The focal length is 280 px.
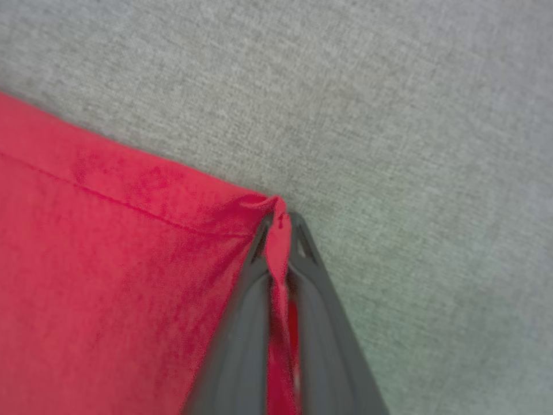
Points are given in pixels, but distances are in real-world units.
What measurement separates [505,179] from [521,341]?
6.9 centimetres

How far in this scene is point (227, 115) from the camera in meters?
0.087

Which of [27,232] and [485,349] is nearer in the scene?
[27,232]

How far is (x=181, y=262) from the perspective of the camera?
0.280 feet

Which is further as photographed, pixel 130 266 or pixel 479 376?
pixel 479 376

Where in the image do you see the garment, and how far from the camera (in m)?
(56, 276), 0.080 m

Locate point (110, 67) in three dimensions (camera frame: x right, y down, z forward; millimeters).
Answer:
(-48, -41, 80)

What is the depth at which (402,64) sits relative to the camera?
96 mm

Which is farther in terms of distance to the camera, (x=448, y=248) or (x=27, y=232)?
(x=448, y=248)

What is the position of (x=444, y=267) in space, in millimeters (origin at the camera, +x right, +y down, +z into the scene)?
(63, 22, 103)

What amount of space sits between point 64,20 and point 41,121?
3.0 centimetres

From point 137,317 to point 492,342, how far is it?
134mm

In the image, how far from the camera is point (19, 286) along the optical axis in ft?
0.257

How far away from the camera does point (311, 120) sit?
0.299ft

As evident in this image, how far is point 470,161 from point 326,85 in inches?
2.42

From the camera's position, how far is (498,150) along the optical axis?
104 mm

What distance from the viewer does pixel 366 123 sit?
0.309 ft

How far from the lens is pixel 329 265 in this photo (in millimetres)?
95
